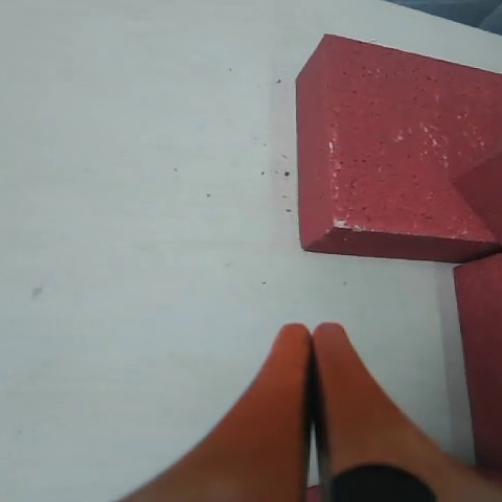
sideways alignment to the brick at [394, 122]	4.8cm right
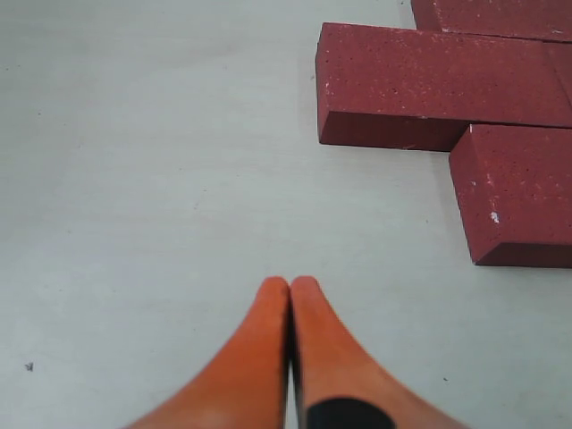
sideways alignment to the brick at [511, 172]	19.1cm right
